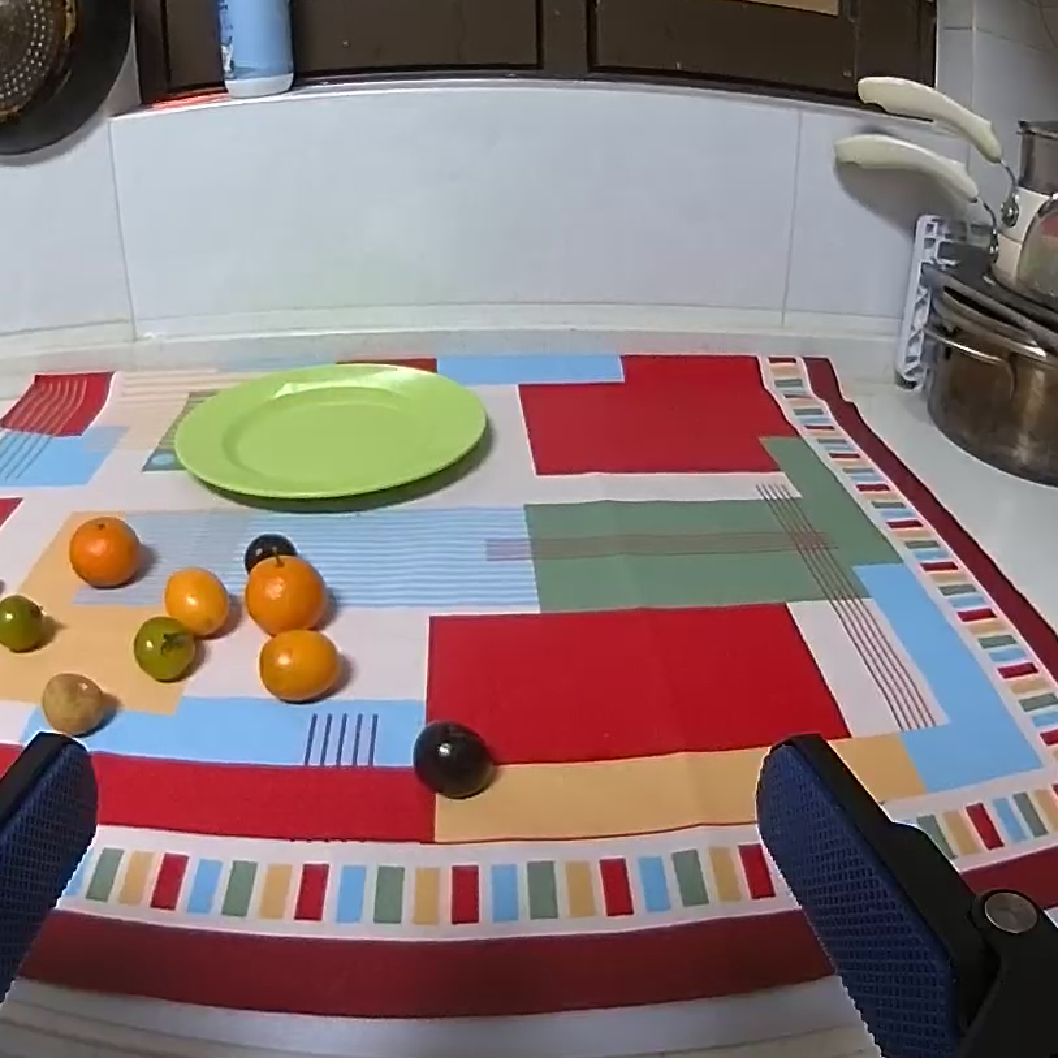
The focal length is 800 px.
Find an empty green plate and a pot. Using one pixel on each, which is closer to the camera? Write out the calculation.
Empty green plate: at (329, 432), depth: about 57.5 cm
Pot: at (1023, 406), depth: about 48.0 cm
Compare the depths: 48.0 < 57.5
Closer to the camera: pot
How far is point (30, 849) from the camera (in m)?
0.086
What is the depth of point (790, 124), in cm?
57.3
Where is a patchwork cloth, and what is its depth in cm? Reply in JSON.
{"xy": [613, 673], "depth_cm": 35.3}
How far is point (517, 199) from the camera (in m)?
0.620
